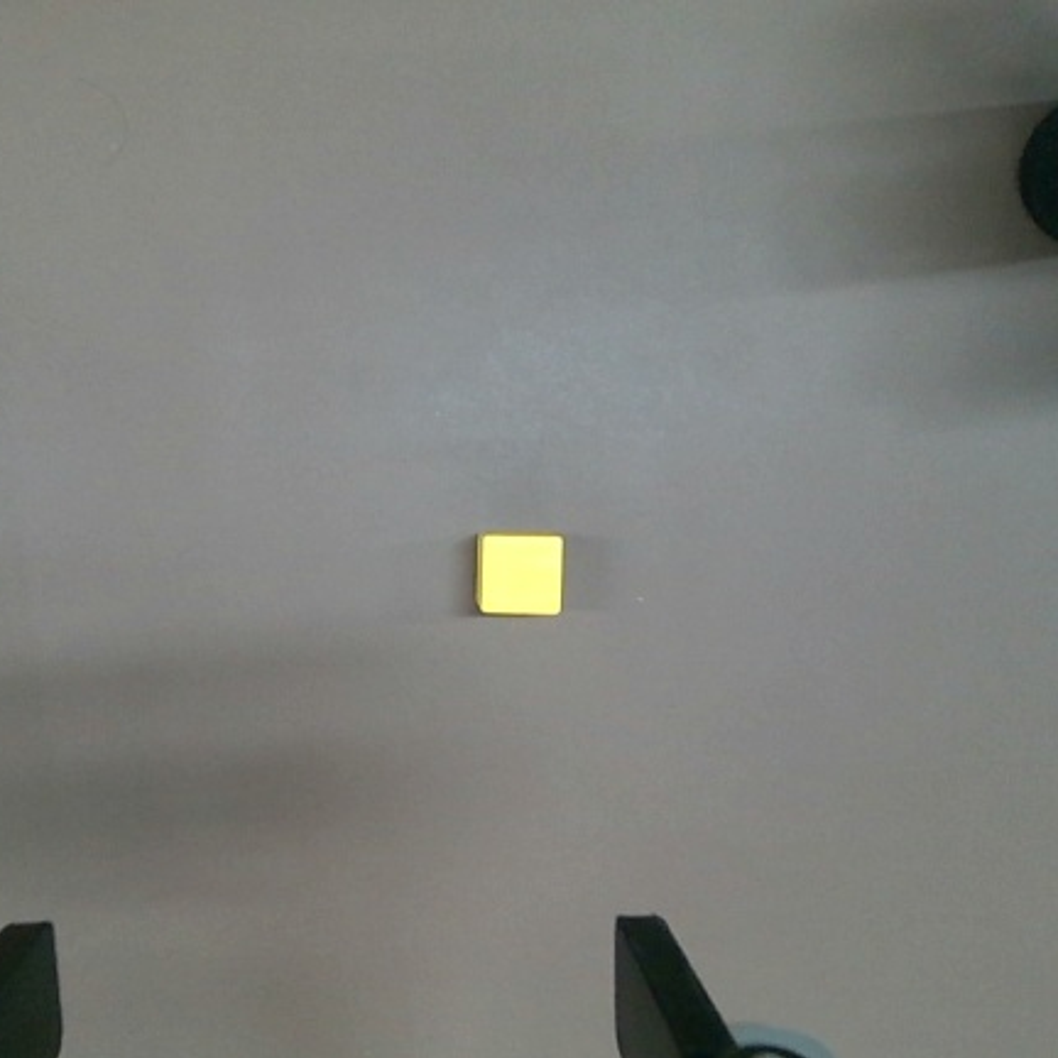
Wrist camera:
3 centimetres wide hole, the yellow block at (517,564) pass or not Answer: Nope.
